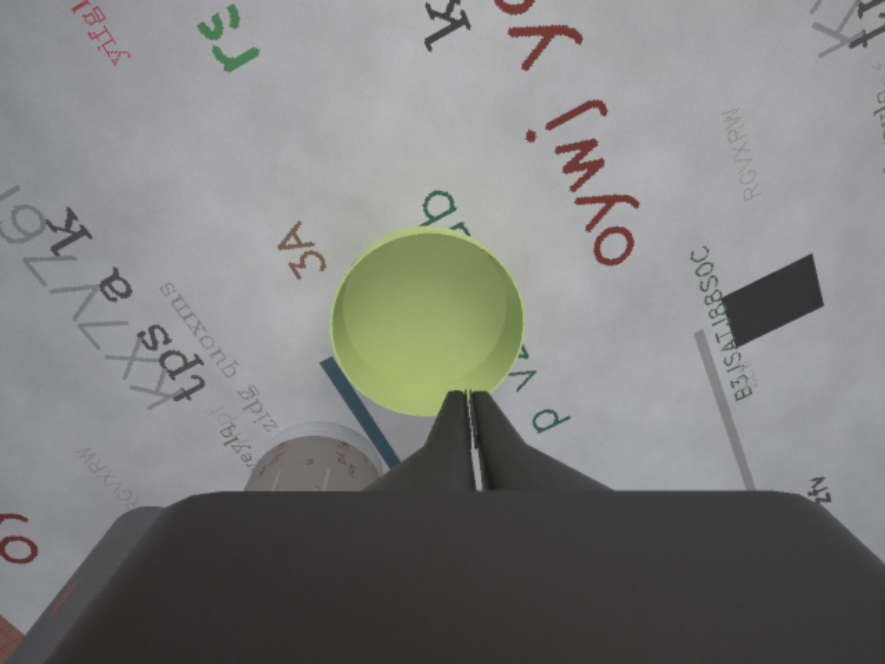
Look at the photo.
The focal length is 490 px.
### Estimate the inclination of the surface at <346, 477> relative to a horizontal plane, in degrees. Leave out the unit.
90

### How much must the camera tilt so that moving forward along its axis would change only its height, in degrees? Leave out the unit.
20

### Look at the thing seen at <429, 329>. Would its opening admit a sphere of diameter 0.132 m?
No

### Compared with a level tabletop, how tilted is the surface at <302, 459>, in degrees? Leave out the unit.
90

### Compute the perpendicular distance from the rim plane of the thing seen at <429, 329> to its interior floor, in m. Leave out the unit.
0.028

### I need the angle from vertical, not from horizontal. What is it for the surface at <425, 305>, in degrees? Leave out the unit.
90

